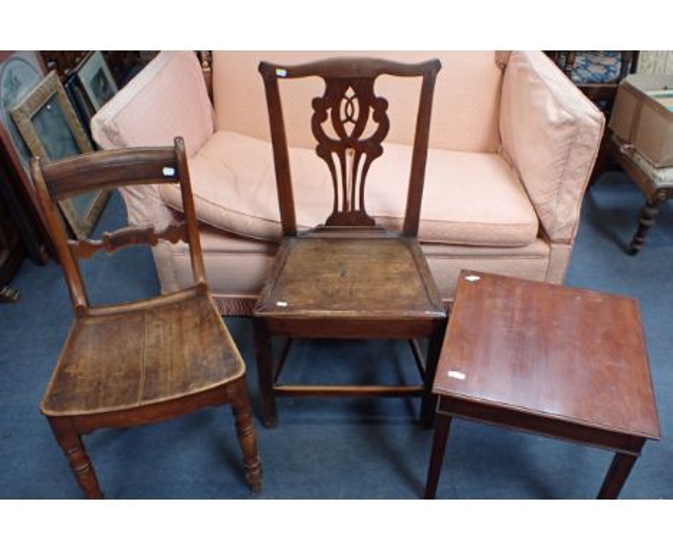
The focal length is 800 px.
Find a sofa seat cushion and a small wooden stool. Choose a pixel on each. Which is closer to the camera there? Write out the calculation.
Sofa seat cushion: at (443, 212), depth: about 245.0 cm
Small wooden stool: at (547, 369), depth: about 192.6 cm
Comparison: 192.6 < 245.0
Answer: small wooden stool
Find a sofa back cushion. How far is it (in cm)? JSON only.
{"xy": [449, 110], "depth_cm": 280.4}
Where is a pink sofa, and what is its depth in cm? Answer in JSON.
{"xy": [468, 177], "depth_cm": 261.9}
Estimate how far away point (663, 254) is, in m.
3.033
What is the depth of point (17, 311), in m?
2.764
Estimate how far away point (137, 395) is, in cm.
190.1
